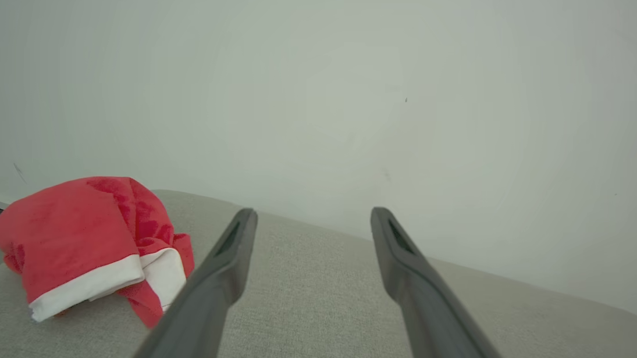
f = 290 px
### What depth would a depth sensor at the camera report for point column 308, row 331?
26.0 cm.

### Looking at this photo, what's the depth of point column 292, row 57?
56.7 cm.

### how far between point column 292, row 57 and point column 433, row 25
27.5 cm.

